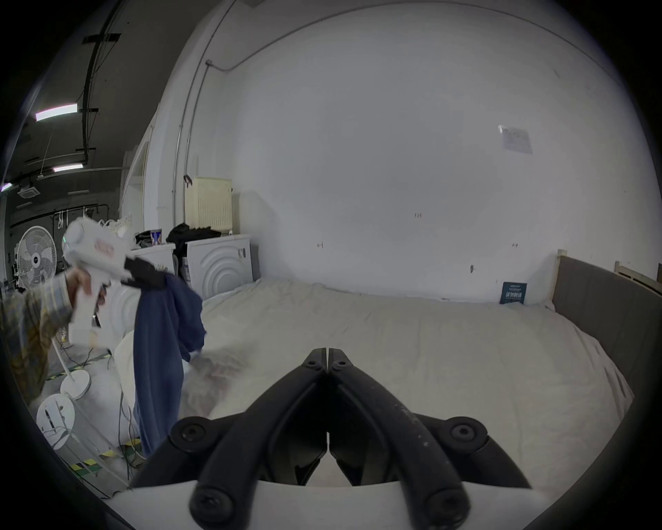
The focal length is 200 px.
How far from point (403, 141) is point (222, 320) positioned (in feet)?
4.43

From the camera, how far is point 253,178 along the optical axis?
1.53 meters

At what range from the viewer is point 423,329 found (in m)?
0.67

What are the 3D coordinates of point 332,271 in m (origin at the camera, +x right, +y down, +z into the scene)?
(0.008, 0.041, 1.337)

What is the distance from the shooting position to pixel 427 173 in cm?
95.3

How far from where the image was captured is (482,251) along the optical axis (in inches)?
34.97

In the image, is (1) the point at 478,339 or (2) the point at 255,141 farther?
(2) the point at 255,141

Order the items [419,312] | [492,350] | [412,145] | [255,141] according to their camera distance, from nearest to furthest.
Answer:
[492,350] < [419,312] < [412,145] < [255,141]

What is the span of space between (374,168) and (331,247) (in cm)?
58.7

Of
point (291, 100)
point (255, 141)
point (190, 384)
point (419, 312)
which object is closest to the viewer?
point (190, 384)

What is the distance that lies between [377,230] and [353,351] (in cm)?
78.1

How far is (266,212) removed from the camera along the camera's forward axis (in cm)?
152.4

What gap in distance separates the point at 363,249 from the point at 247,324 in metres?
0.80

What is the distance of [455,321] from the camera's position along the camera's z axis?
71.0cm

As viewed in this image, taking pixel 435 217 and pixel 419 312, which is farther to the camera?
pixel 435 217

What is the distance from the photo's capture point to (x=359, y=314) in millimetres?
846

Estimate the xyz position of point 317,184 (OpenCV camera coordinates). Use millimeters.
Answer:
(-99, -563, 1274)

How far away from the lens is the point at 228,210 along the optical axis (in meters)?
1.51

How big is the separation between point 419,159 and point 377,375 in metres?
1.10

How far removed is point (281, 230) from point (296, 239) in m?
0.15

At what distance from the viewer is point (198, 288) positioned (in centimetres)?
108.5

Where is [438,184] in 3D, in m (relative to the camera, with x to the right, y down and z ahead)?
(0.604, -0.460, 0.938)

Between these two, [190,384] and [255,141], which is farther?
[255,141]
